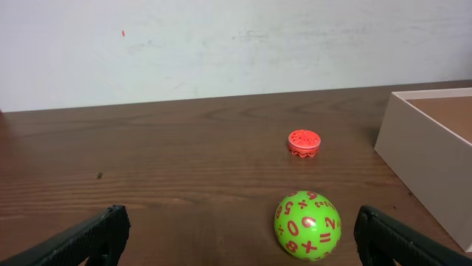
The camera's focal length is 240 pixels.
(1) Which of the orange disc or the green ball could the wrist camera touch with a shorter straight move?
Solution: the green ball
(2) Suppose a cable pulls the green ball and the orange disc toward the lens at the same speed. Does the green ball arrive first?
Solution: yes
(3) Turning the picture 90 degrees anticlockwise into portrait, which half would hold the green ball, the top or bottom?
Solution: top
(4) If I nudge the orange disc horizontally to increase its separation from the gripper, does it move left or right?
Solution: right
